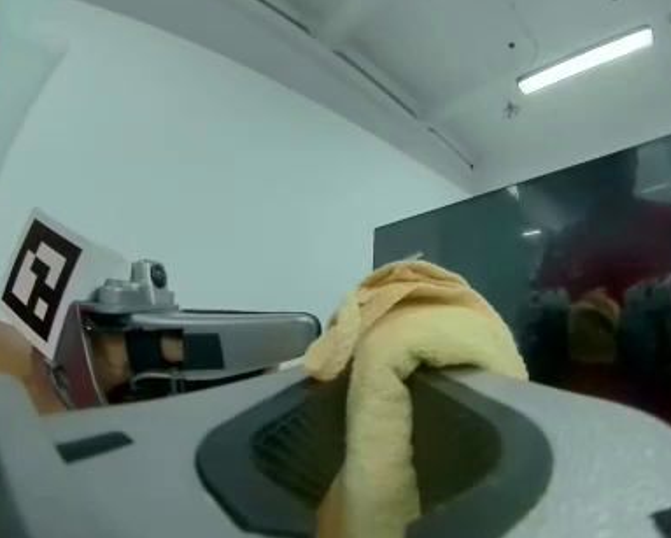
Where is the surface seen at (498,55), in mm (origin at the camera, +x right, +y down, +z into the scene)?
(1567, -2094, 1764)

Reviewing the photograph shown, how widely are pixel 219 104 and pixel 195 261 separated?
966mm

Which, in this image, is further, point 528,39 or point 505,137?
point 505,137

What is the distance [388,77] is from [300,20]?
1.150 meters

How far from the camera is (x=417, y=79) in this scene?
2.392 metres

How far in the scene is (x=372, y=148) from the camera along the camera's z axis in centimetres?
210.7

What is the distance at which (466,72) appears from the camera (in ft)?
6.895

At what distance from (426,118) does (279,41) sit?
6.130 feet

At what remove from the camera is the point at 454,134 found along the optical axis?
10.028 ft

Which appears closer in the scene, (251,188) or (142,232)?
(142,232)

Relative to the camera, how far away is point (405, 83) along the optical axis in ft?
8.151

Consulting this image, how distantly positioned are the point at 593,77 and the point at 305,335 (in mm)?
3539

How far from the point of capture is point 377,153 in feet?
6.984

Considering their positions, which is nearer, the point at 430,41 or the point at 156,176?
the point at 156,176

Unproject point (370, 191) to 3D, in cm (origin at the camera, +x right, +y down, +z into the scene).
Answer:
(27.3, -61.4, 202.1)

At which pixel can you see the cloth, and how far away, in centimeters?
(400, 381), 9.2 centimeters

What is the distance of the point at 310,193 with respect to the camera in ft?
5.619

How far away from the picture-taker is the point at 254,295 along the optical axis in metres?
1.435
